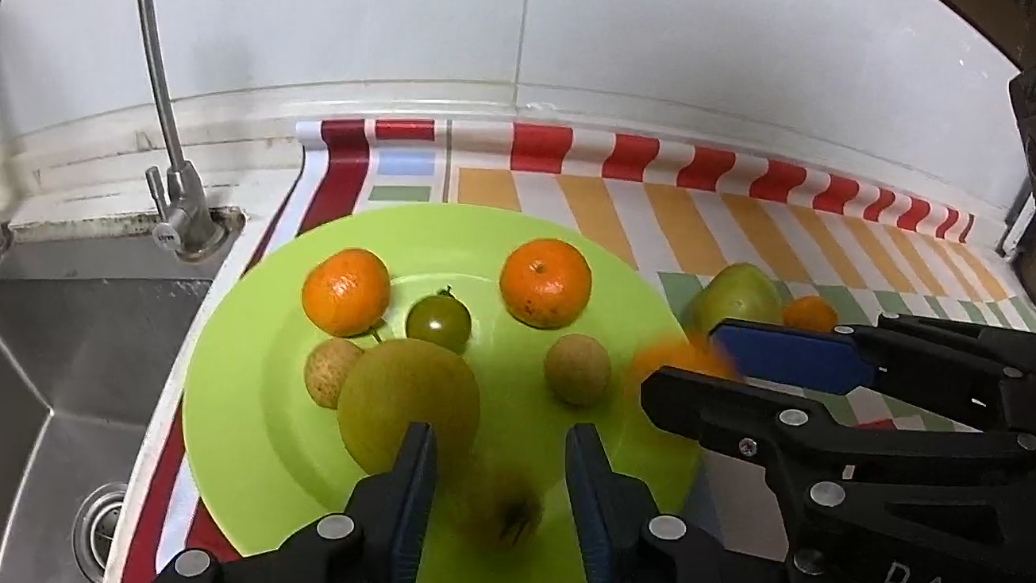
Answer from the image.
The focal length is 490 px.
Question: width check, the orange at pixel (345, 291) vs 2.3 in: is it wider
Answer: No.

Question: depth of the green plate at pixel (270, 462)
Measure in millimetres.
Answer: The green plate at pixel (270, 462) sits 160 mm from the camera.

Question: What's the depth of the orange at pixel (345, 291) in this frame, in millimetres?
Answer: The orange at pixel (345, 291) is at a depth of 197 mm.

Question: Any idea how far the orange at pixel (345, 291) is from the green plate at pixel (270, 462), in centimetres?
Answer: As the crow flies, the orange at pixel (345, 291) to the green plate at pixel (270, 462) is 7.7 cm.

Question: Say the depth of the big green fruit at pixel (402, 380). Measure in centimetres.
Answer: The big green fruit at pixel (402, 380) has a depth from the camera of 15.0 cm.

